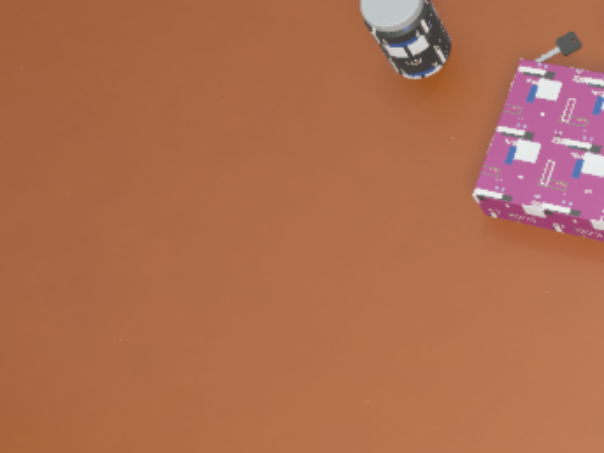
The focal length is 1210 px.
Given point (6, 104) and the box at pixel (582, 153), the farther one from the lens is point (6, 104).
The camera is separated from the jar at pixel (406, 25) by 1.36 metres.
Between point (462, 27) and point (580, 194), the nearer to the camera turns out to be point (580, 194).
The depth of point (485, 18) minus the depth of point (599, 167) comes out to 0.20 metres.
The distance of the box at pixel (582, 153) from point (6, 104) is about 0.81 metres.
Point (550, 192) sits 1.27 metres from the camera.
